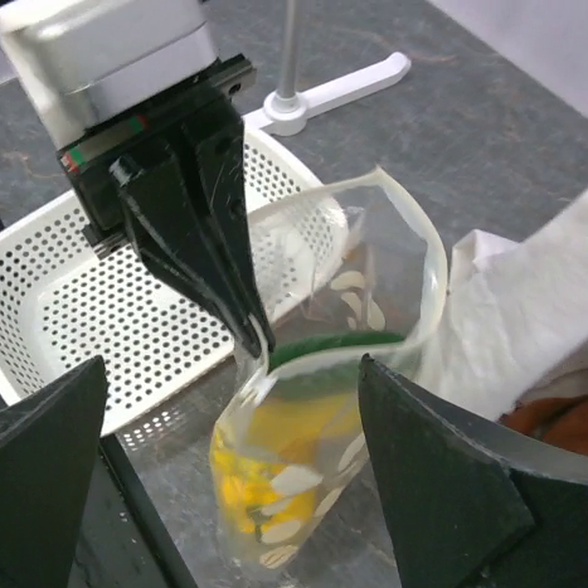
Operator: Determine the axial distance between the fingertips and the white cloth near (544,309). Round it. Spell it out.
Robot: four centimetres
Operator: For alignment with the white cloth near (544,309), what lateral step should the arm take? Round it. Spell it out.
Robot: twelve centimetres to the right
